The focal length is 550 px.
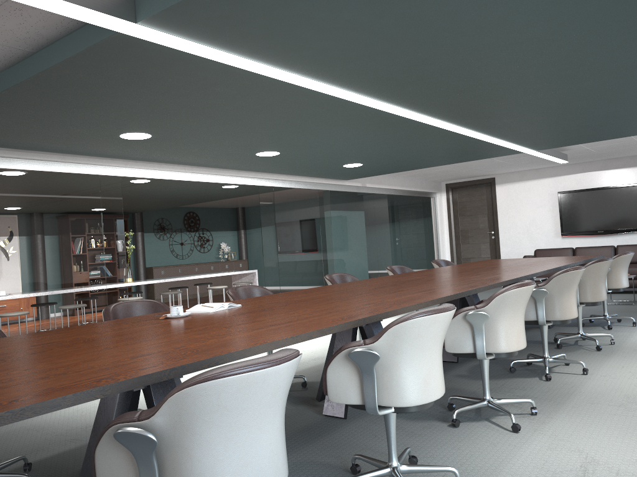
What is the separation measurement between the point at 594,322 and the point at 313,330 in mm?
4957

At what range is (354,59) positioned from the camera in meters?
3.02

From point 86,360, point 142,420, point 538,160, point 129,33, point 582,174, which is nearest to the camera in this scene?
point 142,420

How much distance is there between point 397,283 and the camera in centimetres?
413

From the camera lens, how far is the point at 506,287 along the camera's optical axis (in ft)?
9.39

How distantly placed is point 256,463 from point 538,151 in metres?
6.56

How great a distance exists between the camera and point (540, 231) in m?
10.2

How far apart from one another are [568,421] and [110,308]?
2663 mm

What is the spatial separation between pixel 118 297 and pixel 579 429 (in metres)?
4.33

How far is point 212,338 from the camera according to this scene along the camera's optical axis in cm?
206

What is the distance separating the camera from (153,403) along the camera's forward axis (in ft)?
6.95

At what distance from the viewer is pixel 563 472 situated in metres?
2.32

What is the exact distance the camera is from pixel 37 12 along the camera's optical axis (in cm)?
256

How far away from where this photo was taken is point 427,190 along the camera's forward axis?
1089 centimetres

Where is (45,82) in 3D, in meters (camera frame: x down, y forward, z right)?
(-0.87, 3.05, -1.51)

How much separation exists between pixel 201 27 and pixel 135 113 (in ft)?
5.13

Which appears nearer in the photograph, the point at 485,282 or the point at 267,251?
the point at 485,282

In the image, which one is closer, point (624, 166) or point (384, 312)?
point (384, 312)

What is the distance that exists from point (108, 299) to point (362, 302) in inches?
134

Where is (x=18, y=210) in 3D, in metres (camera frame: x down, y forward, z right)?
(-0.25, 4.83, -2.62)

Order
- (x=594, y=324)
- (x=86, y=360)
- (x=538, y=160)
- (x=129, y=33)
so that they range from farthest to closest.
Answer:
(x=538, y=160), (x=594, y=324), (x=129, y=33), (x=86, y=360)

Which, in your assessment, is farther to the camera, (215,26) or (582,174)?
(582,174)

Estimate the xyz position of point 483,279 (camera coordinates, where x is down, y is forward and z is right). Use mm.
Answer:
(295, 3934, 1178)
